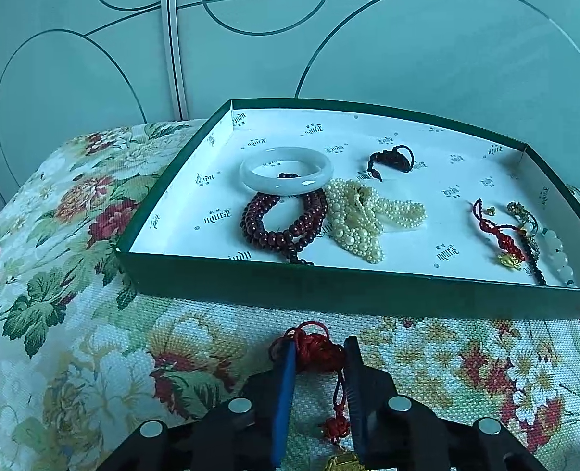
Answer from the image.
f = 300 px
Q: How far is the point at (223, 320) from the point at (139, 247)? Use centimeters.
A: 6.1 centimeters
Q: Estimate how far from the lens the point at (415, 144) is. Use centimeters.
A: 27.4 centimeters
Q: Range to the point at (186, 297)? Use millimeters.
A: 144 millimeters
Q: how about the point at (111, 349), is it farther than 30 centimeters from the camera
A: no
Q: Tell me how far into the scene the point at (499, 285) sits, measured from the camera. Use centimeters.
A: 10.8 centimeters
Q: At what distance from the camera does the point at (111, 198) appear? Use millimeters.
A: 222 millimeters
